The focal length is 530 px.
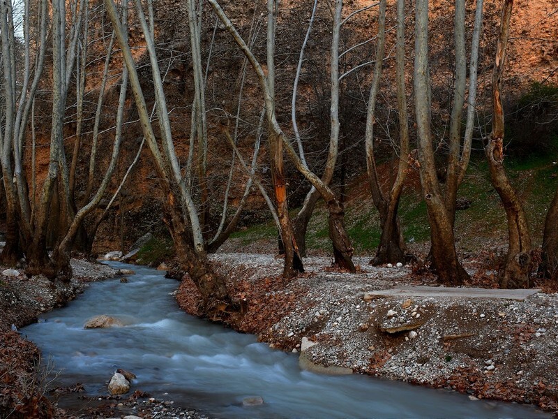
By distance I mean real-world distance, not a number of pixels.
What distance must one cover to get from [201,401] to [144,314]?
5.78 metres

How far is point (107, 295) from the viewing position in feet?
46.7

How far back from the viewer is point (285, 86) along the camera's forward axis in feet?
94.4

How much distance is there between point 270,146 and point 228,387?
5238 millimetres

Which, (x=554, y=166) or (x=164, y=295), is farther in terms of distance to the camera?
(x=554, y=166)

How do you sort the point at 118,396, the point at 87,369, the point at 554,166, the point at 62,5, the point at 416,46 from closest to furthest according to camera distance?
the point at 118,396
the point at 87,369
the point at 416,46
the point at 62,5
the point at 554,166

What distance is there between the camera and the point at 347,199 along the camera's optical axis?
27.1 metres

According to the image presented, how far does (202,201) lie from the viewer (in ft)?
53.0

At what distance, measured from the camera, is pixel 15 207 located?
1375 centimetres

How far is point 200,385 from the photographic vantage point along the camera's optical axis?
25.0 feet

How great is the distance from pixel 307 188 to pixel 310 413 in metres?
24.2

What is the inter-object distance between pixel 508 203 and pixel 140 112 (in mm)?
7099

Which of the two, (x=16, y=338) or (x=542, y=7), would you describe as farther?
(x=542, y=7)

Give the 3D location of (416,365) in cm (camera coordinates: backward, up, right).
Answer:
(-739, -215, 189)

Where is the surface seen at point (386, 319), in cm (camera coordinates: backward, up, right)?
(-820, -169, 165)

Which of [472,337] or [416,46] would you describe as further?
[416,46]

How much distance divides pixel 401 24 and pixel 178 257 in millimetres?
7220

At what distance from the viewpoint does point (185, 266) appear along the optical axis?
1090 cm

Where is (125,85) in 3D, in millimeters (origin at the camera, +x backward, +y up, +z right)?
(-15349, 3596, -4470)

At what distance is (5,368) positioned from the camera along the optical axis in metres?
6.18

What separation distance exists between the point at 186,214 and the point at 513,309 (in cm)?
704

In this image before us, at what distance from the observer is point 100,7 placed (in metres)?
25.3

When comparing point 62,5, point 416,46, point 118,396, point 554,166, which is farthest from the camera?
point 554,166
